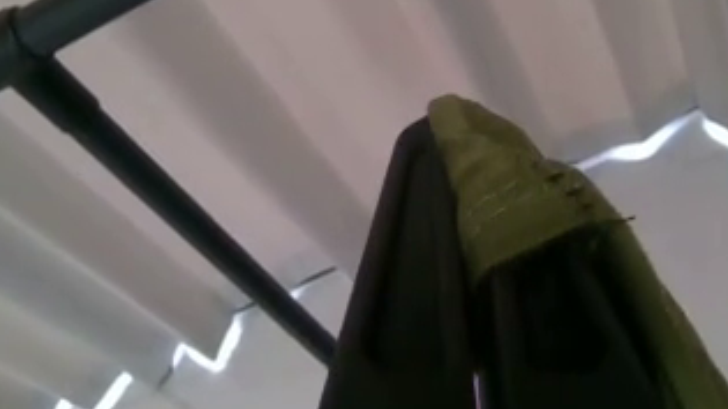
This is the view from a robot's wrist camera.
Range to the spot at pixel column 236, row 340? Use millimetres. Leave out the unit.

1711

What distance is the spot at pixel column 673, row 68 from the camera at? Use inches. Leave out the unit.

54.2

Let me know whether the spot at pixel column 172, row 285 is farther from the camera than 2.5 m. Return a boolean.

False

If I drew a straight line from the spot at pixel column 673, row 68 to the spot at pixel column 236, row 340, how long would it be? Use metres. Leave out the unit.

1.087

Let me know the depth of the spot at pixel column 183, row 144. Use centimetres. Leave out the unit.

130.7

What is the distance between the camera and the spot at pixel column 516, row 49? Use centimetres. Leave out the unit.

129.3

